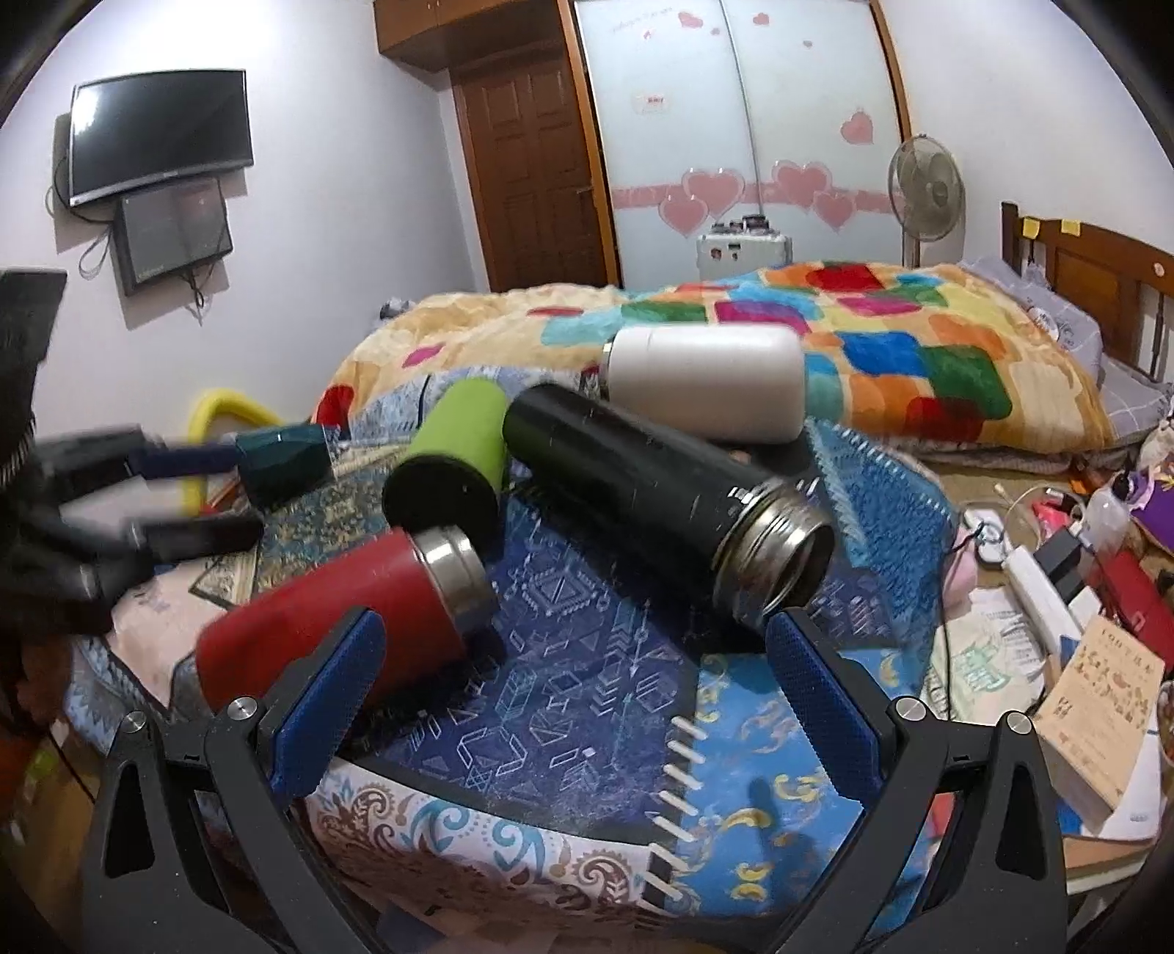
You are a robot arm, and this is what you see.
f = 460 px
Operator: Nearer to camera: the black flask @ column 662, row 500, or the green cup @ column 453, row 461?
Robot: Pretty sure it's the black flask.
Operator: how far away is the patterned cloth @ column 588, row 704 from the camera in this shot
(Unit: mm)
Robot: 157 mm, roughly.
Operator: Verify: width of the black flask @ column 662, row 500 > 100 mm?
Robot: no
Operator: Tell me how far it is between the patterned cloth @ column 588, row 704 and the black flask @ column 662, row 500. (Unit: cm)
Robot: About 8 cm, straight-line.
